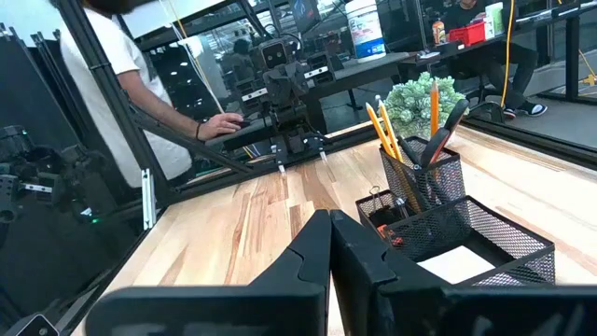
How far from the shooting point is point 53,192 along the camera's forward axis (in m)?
0.63

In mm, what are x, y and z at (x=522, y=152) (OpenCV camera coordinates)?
(346, -25, 474)

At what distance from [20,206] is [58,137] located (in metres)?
1.93

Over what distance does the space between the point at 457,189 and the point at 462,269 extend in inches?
3.37

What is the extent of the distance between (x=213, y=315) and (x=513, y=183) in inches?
18.72

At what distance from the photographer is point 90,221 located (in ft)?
2.65

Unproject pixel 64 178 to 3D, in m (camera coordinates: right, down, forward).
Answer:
(-0.559, 0.024, 0.698)

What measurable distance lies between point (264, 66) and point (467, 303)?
1.940 ft

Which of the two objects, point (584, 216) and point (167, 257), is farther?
point (167, 257)

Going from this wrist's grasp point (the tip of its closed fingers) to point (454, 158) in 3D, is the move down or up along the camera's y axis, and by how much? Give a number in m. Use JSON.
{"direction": "up", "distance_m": 0.029}

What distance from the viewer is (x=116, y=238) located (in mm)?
768

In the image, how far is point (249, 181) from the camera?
0.73m

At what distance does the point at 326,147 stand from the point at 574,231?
1.700ft

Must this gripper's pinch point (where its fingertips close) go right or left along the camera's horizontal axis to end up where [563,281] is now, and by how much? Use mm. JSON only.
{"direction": "right", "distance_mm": 214}

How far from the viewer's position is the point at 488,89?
336.5cm

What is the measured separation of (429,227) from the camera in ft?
1.08

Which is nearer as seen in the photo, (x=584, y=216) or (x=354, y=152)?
(x=584, y=216)

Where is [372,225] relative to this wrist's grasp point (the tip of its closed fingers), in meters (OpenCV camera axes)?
(0.077, 0.054, 0.277)

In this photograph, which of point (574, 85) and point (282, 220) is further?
point (574, 85)

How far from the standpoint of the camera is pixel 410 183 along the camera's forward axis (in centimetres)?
34.1

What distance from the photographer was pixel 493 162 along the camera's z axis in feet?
1.55

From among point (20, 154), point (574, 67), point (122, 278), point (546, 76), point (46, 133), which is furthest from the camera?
point (546, 76)

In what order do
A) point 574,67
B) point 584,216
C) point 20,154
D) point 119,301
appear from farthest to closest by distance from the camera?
point 574,67 → point 20,154 → point 584,216 → point 119,301

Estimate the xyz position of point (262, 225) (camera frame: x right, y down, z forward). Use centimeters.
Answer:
(-7.0, 9.5, 50.6)

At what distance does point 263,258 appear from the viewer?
1.376 feet

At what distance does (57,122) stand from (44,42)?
1.930ft

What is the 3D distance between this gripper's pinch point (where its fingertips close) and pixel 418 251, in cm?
26.6
